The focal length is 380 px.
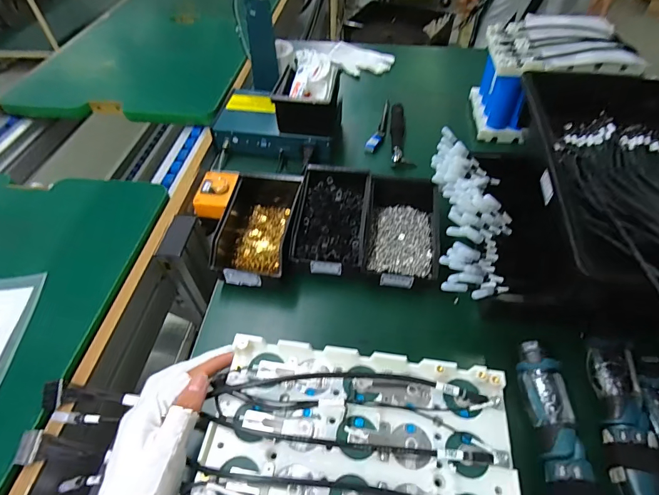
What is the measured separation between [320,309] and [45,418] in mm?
340

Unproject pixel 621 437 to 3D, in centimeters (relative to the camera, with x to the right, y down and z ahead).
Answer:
(30.5, 19.8, 39.9)

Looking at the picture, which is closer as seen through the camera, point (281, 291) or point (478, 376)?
point (478, 376)

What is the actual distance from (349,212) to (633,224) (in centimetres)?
34.8

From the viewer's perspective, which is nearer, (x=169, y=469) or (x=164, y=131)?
(x=169, y=469)

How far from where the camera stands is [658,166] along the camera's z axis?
557mm

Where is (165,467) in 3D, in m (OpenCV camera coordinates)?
(-0.115, 0.155, 0.269)

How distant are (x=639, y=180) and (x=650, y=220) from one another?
4.80 inches

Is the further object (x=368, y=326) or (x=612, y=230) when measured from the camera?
(x=368, y=326)

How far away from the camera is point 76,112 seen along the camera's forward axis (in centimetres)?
94.6

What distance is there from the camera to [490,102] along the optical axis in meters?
0.762

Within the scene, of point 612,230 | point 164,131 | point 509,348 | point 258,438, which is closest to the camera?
point 258,438

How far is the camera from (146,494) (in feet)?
0.862

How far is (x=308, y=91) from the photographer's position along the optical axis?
2.306 ft

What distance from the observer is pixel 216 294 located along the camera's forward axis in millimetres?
556

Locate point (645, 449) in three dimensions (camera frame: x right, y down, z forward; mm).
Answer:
(321, 205, 387)

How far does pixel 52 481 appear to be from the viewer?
0.400 metres

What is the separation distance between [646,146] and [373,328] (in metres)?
0.508

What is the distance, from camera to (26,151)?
2.708 feet

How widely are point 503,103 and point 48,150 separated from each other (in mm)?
1002

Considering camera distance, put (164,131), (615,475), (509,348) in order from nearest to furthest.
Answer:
(615,475) < (509,348) < (164,131)

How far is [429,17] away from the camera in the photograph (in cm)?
209.1

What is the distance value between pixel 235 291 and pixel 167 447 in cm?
28.6
